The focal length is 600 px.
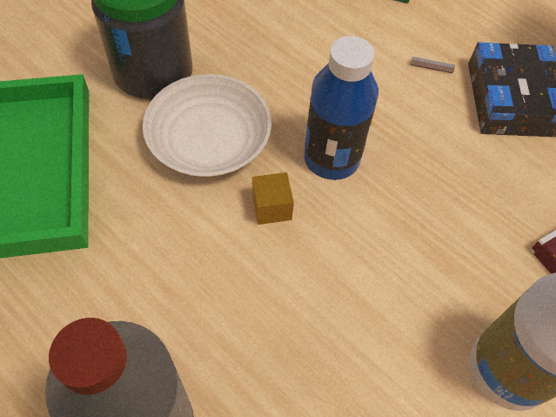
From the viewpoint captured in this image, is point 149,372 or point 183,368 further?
point 183,368

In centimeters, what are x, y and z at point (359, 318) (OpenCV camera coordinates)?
(6.0, 8.1, 44.0)

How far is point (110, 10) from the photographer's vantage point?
0.451 meters

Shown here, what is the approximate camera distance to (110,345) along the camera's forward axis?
10.10 inches

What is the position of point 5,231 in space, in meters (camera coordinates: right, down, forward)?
(-0.209, 0.017, 0.463)

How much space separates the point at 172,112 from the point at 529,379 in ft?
1.134

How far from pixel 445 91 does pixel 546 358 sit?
0.294 m

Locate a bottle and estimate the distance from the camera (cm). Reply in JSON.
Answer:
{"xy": [113, 377], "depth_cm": 25.6}

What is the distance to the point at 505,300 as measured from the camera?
0.451 m

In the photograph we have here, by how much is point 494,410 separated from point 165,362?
9.51 inches

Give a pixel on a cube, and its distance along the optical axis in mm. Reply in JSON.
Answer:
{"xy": [272, 198], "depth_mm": 457}

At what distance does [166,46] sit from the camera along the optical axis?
485mm

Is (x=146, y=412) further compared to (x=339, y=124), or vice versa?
(x=339, y=124)

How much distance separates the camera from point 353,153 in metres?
0.472

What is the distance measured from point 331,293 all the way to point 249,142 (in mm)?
149

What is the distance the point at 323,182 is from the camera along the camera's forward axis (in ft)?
1.635

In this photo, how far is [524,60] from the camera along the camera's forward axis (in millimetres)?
535

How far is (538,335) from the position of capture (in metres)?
0.330

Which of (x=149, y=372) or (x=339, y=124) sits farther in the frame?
(x=339, y=124)
